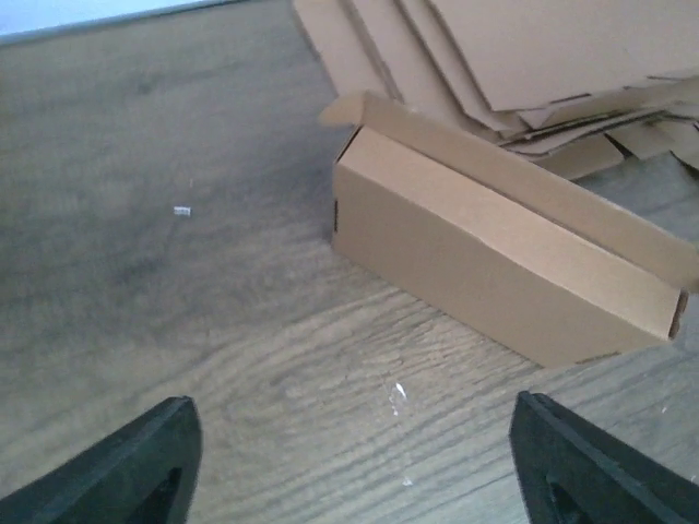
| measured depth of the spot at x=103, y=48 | 42.7 centimetres |
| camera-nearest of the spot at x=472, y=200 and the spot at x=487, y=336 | The spot at x=472, y=200 |
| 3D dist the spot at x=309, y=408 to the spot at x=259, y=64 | 34.0 centimetres |
